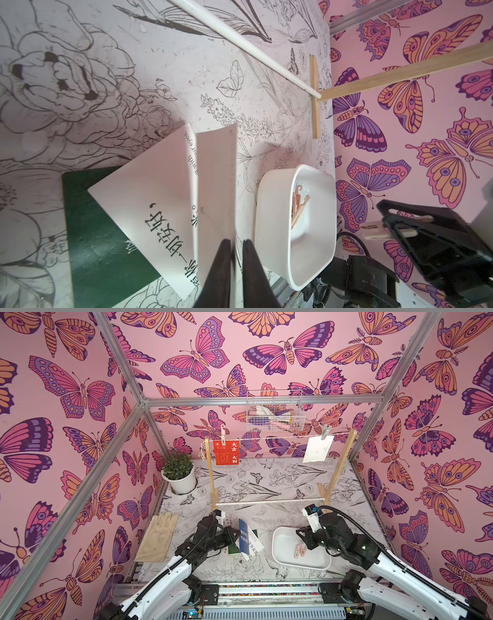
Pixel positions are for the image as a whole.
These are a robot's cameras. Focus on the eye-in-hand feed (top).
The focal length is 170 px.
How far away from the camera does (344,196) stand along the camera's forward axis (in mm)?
697

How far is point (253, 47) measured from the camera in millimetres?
259

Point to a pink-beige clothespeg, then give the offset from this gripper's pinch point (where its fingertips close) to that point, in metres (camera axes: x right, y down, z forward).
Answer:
(380, 235), offset (0.202, 0.063, 0.150)

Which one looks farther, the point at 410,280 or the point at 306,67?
the point at 410,280

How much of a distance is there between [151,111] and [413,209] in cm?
34.5

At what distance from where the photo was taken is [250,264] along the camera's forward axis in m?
0.073

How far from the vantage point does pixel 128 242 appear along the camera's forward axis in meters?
0.145

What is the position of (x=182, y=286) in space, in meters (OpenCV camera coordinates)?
(-0.057, 0.131, 0.177)

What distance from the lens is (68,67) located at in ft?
0.404

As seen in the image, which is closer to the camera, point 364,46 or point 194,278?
point 194,278

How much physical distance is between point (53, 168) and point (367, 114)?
0.832 meters

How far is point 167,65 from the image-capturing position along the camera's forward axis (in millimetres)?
179

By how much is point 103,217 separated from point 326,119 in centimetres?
65.8

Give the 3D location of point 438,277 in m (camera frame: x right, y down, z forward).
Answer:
(0.242, 0.143, 0.209)

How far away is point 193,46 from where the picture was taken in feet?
0.668

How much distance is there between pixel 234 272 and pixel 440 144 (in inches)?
30.15

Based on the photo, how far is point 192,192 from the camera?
0.186 m

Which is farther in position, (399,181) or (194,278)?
(399,181)
